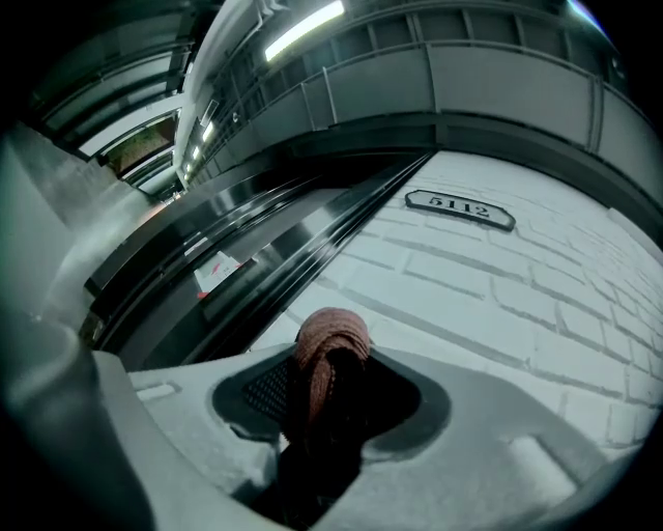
Now find how far the cloth at (333, 337) is from the room number plate at (459, 211).
=> 14.8 inches.
If I'm looking through this camera, how far away is the room number plate at (459, 211)?
=> 11.0 inches.
In this picture, how far from the camera is the cloth at (333, 337)?
=> 3.1 inches.
How far away does pixel (241, 210) sit from the point where this was shot?
=> 40.5 inches.
Need the closer of pixel (353, 140) and pixel (356, 245) to the camera.
=> Pixel (356, 245).
